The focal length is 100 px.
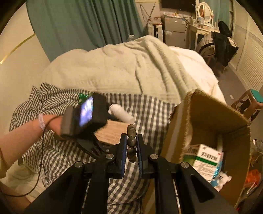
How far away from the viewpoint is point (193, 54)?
587mm

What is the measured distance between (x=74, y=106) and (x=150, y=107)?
12.77 inches

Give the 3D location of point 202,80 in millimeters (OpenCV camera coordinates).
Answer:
(384, -166, 434)

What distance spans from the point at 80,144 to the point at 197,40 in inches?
88.13

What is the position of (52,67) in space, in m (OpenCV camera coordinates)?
(-0.709, -0.387, 0.651)

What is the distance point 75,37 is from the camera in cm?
113.6

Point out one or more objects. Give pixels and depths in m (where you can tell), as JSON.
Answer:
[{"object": "stool", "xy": [250, 102]}, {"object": "green-and-white medicine carton", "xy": [205, 163], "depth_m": 0.150}, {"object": "pale blanket", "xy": [123, 66], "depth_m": 0.495}, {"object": "open cardboard box", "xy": [214, 125], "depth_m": 0.221}]

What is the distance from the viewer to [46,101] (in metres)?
0.491

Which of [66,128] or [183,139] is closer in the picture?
[183,139]

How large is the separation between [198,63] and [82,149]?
0.763 meters

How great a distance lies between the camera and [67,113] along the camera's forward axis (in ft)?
0.683

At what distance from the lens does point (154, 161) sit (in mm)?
72

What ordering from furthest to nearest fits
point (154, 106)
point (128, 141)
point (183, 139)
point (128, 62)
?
point (128, 62) > point (154, 106) > point (183, 139) > point (128, 141)

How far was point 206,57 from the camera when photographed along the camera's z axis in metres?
1.181

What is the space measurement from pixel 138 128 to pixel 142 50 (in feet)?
1.567

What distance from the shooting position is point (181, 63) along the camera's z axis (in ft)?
1.399

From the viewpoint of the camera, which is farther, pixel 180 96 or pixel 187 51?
pixel 187 51

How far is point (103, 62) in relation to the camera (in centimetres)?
56.3
